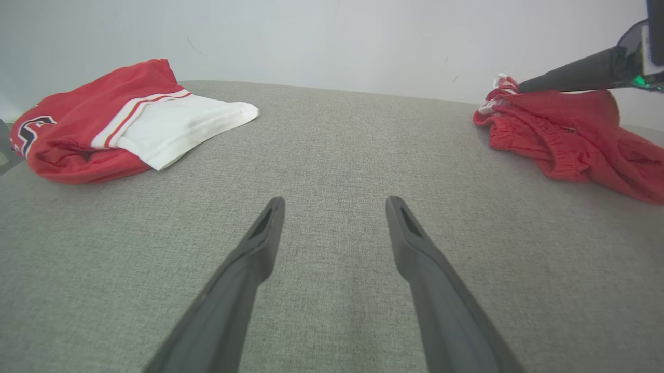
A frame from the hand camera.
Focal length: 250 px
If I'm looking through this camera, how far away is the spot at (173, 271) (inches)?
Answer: The depth is 6.4 inches.
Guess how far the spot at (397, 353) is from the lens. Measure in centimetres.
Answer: It's roughly 14.0 centimetres from the lens.
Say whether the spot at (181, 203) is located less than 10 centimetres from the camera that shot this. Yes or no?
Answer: no
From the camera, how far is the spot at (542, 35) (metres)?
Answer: The spot at (542, 35) sits about 0.495 metres away.
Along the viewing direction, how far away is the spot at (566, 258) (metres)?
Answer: The spot at (566, 258) sits about 0.183 metres away.
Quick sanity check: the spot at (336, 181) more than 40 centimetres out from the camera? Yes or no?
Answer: no
